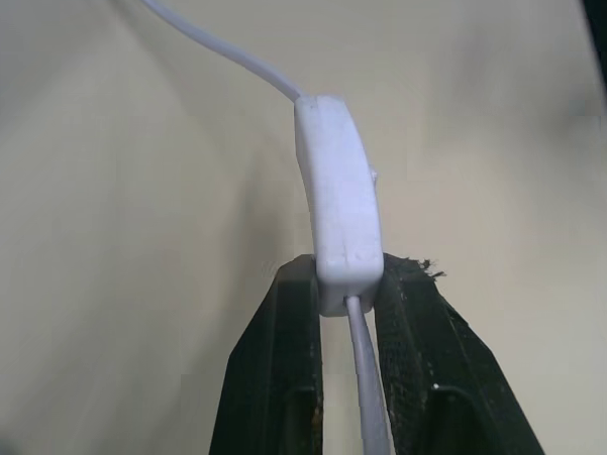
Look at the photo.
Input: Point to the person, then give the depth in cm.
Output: Not in view.
